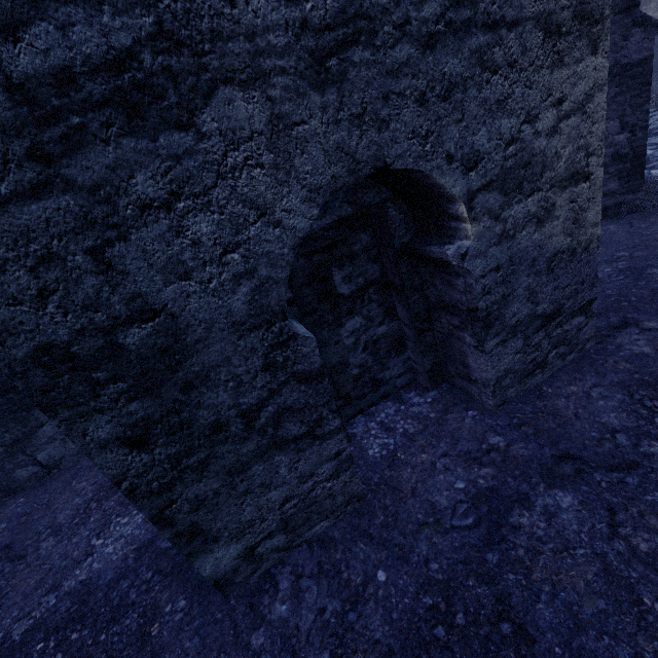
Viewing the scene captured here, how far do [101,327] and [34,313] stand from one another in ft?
0.69

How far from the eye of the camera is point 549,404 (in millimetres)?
2512

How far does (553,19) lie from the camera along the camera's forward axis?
171 centimetres

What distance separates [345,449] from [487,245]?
1542mm

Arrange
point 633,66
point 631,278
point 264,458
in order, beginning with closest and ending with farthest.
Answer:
point 264,458 → point 631,278 → point 633,66

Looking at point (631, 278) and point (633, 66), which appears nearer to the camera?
point (631, 278)

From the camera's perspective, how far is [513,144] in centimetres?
186

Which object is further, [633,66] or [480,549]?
[633,66]

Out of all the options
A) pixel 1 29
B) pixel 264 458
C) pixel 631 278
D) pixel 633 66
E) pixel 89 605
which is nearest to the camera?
pixel 1 29

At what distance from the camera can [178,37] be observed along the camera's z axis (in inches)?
44.8

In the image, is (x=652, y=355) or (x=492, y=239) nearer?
(x=492, y=239)

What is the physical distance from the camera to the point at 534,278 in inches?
90.0

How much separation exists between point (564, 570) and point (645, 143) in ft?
18.1

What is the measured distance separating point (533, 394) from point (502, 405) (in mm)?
278

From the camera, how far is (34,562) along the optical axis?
9.06 feet

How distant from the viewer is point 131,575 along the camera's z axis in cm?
238

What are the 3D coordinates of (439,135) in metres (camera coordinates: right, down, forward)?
(0.56, -0.97, 1.65)

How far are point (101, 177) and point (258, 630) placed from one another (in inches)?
93.3

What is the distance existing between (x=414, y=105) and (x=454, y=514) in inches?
90.4

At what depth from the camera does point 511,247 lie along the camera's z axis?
2104 millimetres

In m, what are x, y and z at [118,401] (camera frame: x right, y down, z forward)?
(-0.92, 0.32, 1.43)

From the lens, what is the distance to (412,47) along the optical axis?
1.47 m

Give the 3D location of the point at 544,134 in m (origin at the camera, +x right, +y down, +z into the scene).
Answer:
(1.26, -1.14, 1.92)
